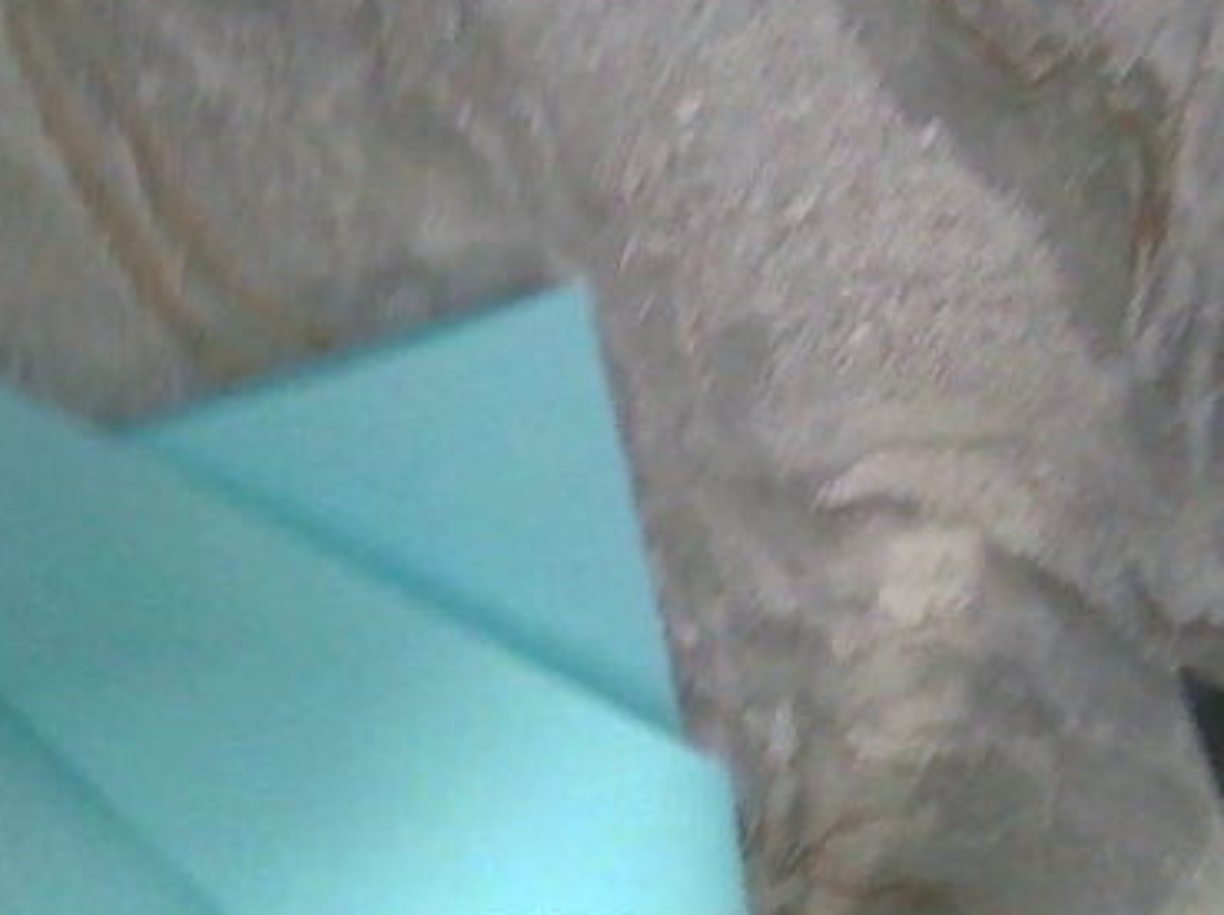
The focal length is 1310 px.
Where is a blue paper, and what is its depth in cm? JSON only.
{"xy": [369, 780], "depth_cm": 13.9}
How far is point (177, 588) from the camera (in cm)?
12.5
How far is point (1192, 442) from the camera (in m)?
0.236
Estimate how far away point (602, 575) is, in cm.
16.0
